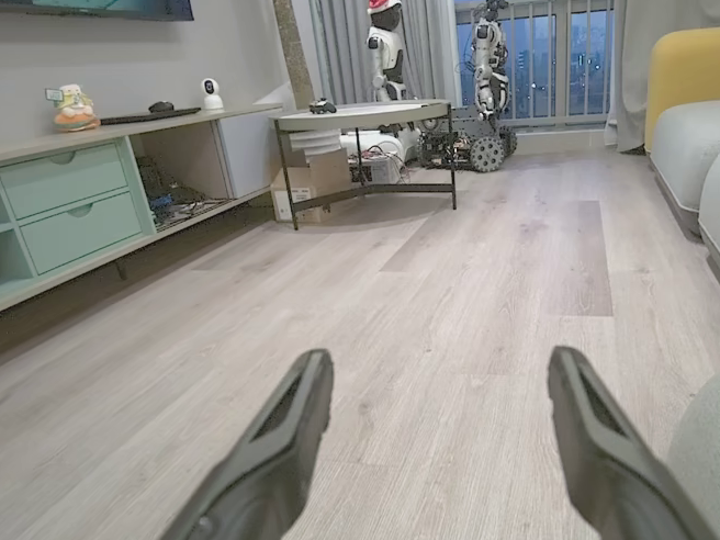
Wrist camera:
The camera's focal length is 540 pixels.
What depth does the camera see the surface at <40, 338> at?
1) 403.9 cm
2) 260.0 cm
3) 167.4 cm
3
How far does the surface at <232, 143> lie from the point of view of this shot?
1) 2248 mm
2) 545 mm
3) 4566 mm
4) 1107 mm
1
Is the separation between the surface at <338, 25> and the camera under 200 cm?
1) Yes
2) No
2
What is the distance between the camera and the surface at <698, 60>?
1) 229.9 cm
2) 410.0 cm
1
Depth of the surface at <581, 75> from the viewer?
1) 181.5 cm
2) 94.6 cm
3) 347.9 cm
3
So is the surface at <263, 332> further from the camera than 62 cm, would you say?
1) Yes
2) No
1
